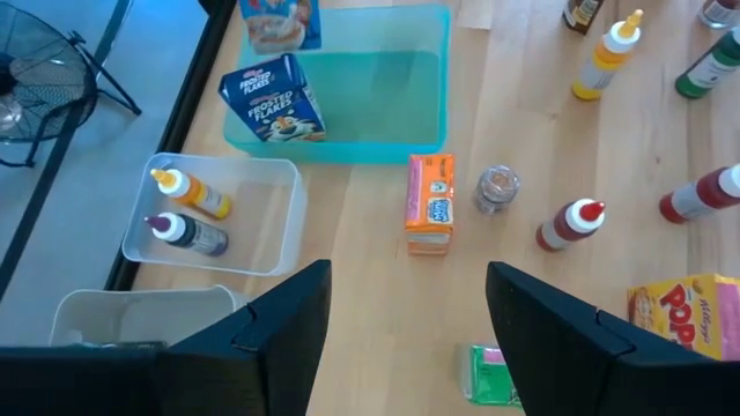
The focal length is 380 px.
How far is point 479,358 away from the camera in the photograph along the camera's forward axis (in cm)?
27.6

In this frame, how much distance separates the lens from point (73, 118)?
5.020ft

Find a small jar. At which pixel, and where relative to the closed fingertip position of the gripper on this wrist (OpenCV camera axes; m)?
(497,187), offset (0.115, -0.043, 0.267)

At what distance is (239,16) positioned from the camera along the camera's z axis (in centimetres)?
55.8

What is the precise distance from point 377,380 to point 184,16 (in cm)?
188.9

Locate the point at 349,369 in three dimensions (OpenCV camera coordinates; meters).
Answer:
(-0.026, 0.170, 0.401)

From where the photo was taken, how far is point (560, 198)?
1.386ft

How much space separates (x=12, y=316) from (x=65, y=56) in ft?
3.221

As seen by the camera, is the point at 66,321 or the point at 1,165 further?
the point at 1,165

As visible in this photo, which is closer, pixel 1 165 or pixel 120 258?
pixel 120 258

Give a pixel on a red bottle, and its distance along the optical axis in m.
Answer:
(572, 223), 0.326 m

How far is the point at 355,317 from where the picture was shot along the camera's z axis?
1.364 ft

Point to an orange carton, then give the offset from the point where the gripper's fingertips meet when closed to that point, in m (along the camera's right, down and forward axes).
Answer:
(430,206), offset (0.037, -0.024, 0.202)

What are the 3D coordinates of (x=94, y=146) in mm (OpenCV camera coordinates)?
(-1173, -275, 1554)

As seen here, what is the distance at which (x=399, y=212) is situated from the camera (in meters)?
0.443

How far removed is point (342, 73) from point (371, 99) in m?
0.060

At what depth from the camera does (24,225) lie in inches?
58.71

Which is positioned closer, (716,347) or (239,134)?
(716,347)

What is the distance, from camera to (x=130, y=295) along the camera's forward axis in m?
0.407

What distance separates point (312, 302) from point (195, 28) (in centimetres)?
194.6
